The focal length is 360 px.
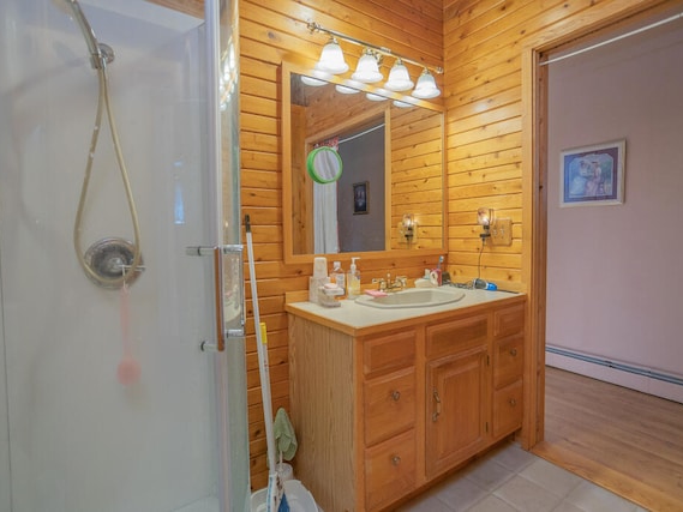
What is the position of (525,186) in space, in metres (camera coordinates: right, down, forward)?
(1.01, -0.38, 1.96)

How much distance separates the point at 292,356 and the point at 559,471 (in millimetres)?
1464

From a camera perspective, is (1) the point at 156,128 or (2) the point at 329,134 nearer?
(1) the point at 156,128

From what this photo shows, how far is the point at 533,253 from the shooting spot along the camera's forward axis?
1.95 m

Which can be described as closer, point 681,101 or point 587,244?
point 681,101

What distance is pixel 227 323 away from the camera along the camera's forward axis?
109cm

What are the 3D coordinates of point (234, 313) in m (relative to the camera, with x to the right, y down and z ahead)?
(-0.34, 0.18, 1.17)

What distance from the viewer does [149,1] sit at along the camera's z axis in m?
1.28

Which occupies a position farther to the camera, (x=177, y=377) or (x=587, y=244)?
(x=587, y=244)

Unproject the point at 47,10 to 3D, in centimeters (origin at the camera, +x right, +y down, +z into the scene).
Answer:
(-92, -77, 116)

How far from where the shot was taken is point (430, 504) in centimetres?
161

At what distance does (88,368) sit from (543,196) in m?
2.23

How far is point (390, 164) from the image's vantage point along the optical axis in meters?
2.14

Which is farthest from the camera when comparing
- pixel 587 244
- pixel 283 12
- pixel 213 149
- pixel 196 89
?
pixel 587 244

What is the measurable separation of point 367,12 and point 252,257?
5.17 ft

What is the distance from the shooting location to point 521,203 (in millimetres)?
1980

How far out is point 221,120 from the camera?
108 centimetres

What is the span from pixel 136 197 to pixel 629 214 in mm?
3126

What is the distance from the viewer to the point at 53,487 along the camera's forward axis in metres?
1.24

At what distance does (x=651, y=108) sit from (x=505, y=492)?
8.80 feet

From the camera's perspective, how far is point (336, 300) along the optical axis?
1.73 meters

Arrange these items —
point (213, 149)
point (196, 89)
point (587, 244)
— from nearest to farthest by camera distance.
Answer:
point (213, 149)
point (196, 89)
point (587, 244)

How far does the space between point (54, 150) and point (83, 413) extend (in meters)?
0.89
